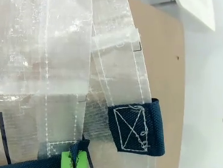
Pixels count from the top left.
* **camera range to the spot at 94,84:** 16 cm
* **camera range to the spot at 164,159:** 71 cm
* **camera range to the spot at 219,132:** 121 cm
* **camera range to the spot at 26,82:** 15 cm
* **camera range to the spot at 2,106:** 15 cm
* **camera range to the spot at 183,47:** 80 cm
